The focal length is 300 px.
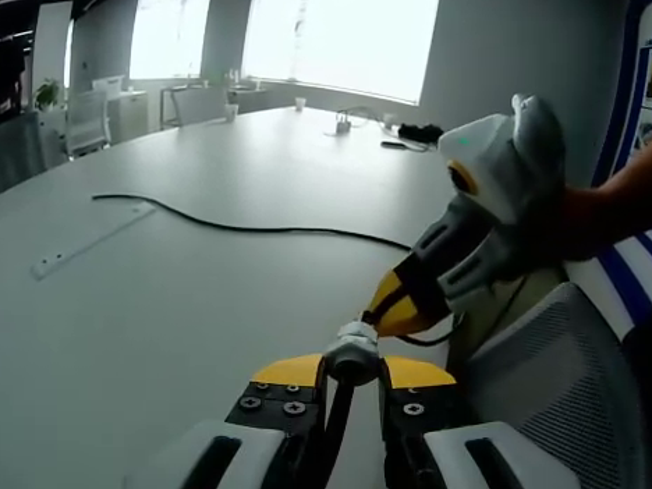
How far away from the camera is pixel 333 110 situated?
247.3cm

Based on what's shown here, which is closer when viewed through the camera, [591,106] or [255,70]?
[591,106]

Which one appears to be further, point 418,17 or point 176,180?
point 418,17

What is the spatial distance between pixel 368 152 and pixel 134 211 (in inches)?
33.04

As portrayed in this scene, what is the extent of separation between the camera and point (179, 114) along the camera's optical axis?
3.998 feet

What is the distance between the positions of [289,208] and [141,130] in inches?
140.60

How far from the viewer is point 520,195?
0.143 m

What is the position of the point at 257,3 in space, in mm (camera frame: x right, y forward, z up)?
(-818, 2318, 2548)

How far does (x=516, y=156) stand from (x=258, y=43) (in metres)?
3.281

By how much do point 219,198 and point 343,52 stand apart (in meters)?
2.327

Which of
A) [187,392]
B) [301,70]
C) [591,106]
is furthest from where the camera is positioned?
[301,70]

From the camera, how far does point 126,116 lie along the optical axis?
106.54 inches

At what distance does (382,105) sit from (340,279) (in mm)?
2239

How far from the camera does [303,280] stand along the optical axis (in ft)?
1.382

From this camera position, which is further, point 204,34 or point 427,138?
point 204,34

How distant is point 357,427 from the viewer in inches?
9.62

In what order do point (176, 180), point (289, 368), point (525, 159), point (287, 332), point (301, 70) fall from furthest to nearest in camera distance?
point (301, 70)
point (176, 180)
point (287, 332)
point (525, 159)
point (289, 368)

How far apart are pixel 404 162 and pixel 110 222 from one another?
0.955 metres

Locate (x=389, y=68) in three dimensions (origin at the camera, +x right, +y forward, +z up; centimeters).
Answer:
(51.5, 213.8, 148.5)

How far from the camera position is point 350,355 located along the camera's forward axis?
111mm

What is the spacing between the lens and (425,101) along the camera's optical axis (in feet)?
6.786

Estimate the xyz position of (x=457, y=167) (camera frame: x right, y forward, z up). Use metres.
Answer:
(0.082, 0.168, 0.048)

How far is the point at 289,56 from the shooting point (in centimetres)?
247.7
